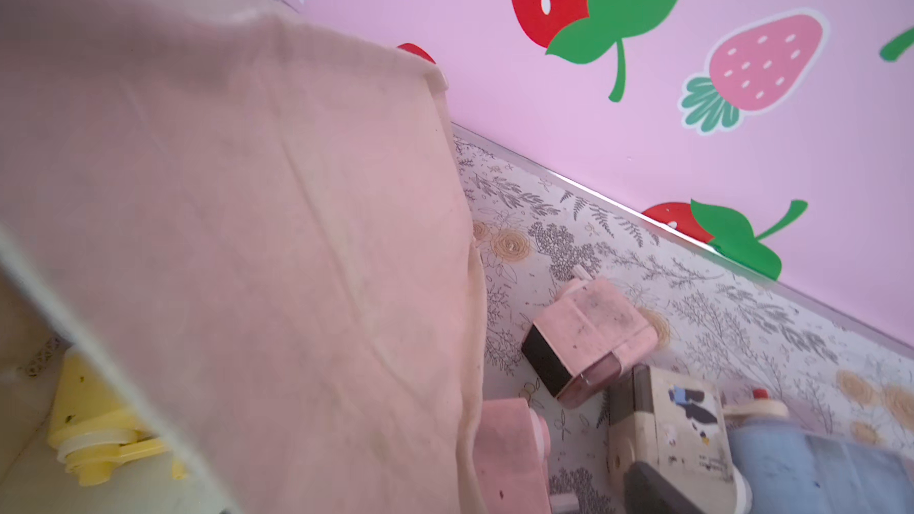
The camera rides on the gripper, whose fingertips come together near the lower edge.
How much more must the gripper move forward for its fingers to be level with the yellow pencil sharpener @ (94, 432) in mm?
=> ~87mm.
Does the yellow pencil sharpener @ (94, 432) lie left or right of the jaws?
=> Left.
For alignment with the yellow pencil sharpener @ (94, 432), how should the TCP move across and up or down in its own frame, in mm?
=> Left 223mm, then down 77mm.
